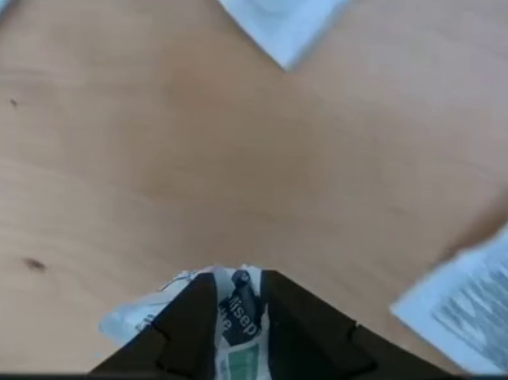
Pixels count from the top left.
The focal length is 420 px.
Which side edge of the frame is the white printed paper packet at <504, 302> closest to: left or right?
right
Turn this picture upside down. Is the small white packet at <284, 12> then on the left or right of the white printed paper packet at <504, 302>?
right
